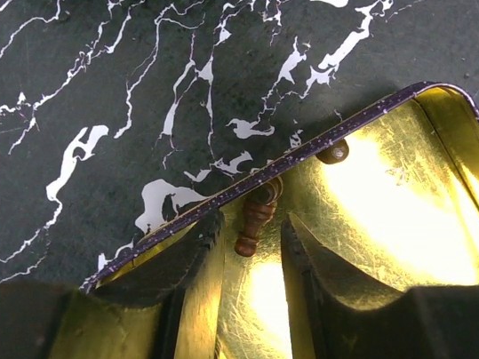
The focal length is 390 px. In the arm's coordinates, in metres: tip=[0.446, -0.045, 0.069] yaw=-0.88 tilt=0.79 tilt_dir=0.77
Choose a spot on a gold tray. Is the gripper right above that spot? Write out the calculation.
Gold tray: at (420, 214)
Going straight down, the gripper lands at: (258, 202)
Error right in the picture ≈ 0.079 m
Error up in the picture ≈ -0.005 m
Picture right, in the arm's axes = (cos(yaw), sin(yaw)) = (cos(-0.88), sin(-0.88)) = (0.637, -0.771)
Picture up, in the arm's axes = (-sin(yaw), cos(yaw)) = (0.771, 0.637)
Move = error right · picture right + error up · picture up = 0.079 · (0.637, -0.771) + (-0.005) · (0.771, 0.637) = (0.046, -0.064) m
Target = tip + move = (0.446, -0.045) + (0.046, -0.064) = (0.492, -0.109) m
Length of the move = √(0.046² + (-0.064)²) = 0.079 m
Lined up (within 0.02 m)? 0.079 ≥ 0.02, so no
